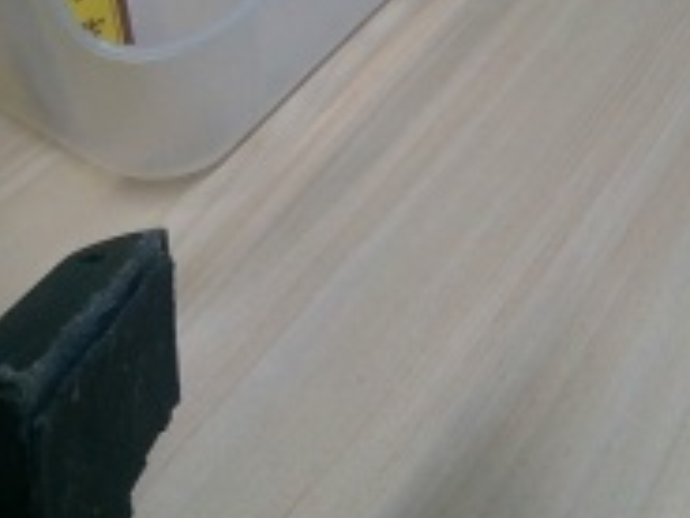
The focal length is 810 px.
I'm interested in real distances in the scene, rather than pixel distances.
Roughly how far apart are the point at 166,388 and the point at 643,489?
0.366 ft

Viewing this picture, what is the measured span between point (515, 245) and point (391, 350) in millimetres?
42

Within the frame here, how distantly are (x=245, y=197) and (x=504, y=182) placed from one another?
0.215 feet

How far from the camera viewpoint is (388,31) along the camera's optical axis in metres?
0.24

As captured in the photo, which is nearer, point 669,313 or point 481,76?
point 669,313

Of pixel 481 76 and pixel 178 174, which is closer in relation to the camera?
pixel 178 174

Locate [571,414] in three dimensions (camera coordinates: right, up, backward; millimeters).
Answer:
(48, -33, -171)

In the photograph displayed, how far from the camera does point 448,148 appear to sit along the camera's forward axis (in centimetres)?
21.2

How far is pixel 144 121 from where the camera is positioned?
0.17 metres

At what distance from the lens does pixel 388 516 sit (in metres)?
0.16

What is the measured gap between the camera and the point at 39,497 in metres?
0.07

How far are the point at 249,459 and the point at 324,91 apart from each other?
0.342ft

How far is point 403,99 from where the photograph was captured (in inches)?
8.72

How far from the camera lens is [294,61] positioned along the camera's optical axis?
0.660 feet

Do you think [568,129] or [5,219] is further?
[568,129]

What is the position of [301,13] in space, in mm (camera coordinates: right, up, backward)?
(-10, 56, -185)

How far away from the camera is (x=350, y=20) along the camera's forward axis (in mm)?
220

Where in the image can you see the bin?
(174, 95)
